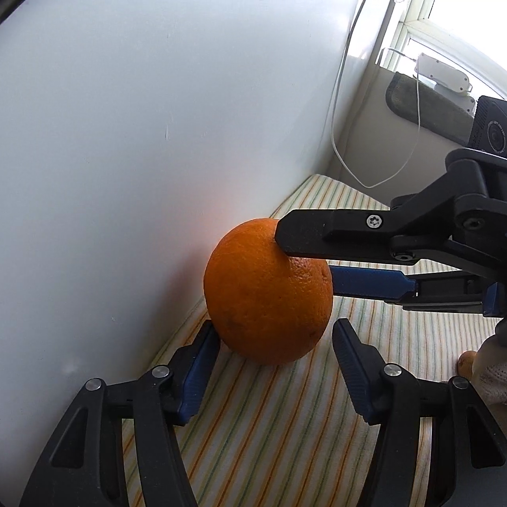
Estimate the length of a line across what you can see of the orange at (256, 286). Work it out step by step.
True size ≈ 6.2 cm
Edges: (214, 250), (318, 339)
Size in the image = sqrt((318 - 214)^2 + (339 - 250)^2) = 137 px
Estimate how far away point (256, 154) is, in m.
0.131
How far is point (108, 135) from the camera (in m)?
0.043
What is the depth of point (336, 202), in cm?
27.0
